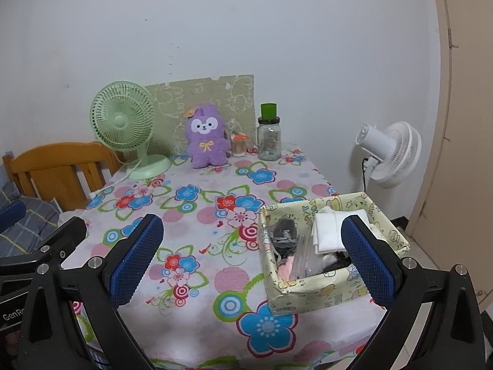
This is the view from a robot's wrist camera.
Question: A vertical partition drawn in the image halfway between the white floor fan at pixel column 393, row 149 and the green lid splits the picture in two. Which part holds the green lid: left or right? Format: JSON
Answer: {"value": "left"}

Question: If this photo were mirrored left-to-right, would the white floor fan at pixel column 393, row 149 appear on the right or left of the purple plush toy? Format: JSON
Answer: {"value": "left"}

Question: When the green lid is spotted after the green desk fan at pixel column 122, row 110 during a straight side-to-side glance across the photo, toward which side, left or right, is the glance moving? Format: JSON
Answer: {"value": "right"}

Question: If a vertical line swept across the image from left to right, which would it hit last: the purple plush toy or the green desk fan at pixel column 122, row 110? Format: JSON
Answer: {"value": "the purple plush toy"}

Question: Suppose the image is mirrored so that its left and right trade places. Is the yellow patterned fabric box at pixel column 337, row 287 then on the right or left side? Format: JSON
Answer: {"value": "left"}

